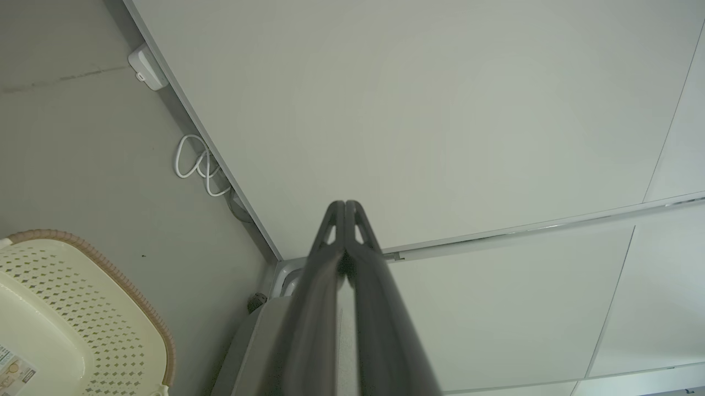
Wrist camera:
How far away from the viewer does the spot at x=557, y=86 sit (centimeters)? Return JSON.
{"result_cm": 61.0}
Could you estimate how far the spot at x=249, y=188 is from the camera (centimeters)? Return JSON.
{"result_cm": 81.3}
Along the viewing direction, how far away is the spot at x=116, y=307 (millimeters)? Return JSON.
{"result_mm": 370}
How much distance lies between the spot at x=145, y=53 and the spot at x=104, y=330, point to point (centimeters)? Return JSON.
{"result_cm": 60.3}
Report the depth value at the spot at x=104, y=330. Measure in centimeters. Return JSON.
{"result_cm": 38.7}
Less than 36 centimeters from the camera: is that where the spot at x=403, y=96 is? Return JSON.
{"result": false}
